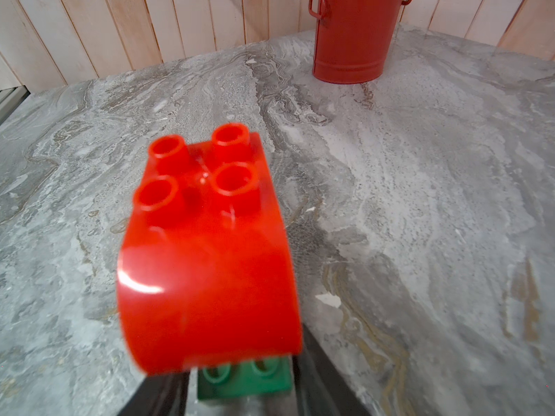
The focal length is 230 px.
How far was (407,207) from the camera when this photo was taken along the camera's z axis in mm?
178

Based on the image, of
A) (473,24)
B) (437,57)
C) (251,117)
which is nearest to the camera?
(251,117)

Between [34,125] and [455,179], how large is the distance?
50.3 centimetres

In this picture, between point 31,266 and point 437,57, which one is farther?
point 437,57

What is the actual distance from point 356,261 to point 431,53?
0.359 meters

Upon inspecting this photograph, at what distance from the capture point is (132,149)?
23.8 centimetres

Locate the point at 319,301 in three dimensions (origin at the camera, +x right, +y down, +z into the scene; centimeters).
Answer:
(2.2, 4.8, 13.4)

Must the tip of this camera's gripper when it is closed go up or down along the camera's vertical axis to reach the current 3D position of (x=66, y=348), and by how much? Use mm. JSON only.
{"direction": "down", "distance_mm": 24}

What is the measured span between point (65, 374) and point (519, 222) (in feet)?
0.904

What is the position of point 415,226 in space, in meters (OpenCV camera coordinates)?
(0.089, 0.011, 0.168)

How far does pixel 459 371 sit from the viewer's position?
116 millimetres

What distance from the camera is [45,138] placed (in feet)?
0.866

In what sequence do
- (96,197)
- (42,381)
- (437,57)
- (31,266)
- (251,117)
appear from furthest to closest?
(437,57), (251,117), (96,197), (31,266), (42,381)

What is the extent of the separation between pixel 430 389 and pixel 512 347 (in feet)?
0.146

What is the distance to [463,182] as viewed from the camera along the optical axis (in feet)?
0.634

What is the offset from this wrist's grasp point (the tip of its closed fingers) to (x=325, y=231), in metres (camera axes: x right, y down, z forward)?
(0.045, -0.035, 0.070)

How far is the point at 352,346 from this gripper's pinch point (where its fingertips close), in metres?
0.057

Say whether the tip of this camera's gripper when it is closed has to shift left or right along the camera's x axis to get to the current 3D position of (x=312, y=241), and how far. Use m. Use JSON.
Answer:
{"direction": "right", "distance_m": 0.035}

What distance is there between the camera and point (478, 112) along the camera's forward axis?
0.255 m

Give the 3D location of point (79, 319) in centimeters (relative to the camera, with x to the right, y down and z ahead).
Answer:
(-11.9, 6.2, 12.4)

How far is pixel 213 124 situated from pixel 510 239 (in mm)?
261

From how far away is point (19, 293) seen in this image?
13.3 centimetres

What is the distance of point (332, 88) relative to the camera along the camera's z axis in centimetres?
31.0

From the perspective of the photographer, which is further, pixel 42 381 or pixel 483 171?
pixel 483 171

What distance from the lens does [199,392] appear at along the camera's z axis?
0.254 feet

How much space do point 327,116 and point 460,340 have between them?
8.22 inches
